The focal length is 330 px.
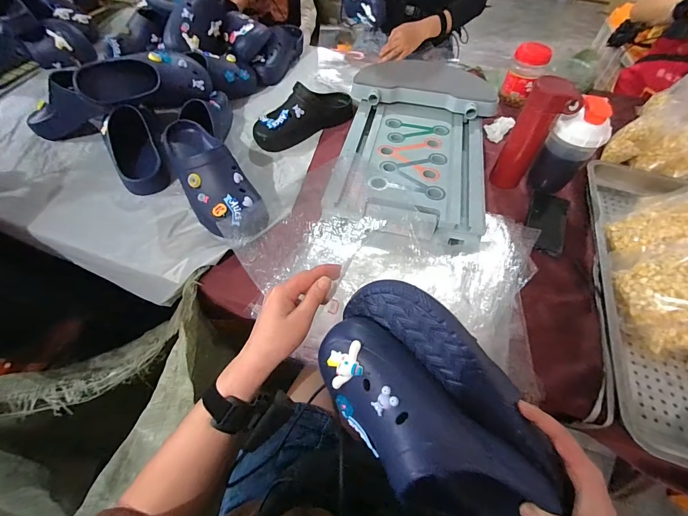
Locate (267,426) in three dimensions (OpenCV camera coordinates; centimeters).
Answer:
(-8.8, 19.4, 37.6)

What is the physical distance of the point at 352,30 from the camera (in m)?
1.136

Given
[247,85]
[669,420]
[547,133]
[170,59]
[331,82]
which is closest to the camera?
[669,420]

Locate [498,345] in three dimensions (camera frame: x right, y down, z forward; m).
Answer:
(0.240, 0.136, 0.509)

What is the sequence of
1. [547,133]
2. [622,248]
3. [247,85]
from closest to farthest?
[622,248]
[547,133]
[247,85]

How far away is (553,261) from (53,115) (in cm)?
115.3

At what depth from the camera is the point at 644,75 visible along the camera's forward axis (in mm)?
1114

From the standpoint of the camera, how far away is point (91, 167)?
2.452ft

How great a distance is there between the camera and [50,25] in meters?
0.921

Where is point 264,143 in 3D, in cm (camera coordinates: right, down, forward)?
(-19.0, -27.4, 78.6)

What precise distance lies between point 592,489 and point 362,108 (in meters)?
0.798

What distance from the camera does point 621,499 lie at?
39.37 inches

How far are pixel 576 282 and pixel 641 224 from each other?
154mm

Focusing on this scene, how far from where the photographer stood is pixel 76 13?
3.486 ft

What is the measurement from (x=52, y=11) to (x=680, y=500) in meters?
2.472

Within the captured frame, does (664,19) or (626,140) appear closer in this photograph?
(626,140)

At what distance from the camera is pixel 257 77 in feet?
3.106

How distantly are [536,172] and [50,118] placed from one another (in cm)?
112.6

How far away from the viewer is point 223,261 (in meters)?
0.600

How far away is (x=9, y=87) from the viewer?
2.913 feet

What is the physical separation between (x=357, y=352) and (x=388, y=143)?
52.6 cm

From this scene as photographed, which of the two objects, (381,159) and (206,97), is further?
(206,97)
